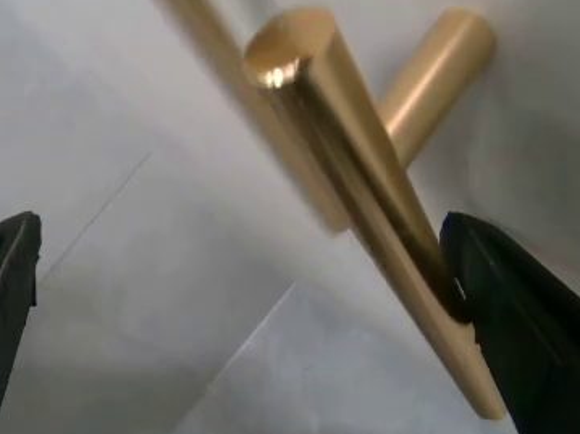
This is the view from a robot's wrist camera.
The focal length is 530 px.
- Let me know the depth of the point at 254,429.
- The camera is 79.3cm from the point at 254,429.
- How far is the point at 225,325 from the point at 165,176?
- That's roughly 26.9cm.
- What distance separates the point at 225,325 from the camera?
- I'd estimate 82.1cm.
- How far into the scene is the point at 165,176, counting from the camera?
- About 68.3cm.
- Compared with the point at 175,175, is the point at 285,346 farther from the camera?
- Yes.
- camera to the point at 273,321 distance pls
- Around 86.0cm.
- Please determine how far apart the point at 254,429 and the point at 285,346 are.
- My estimate is 13.6cm.
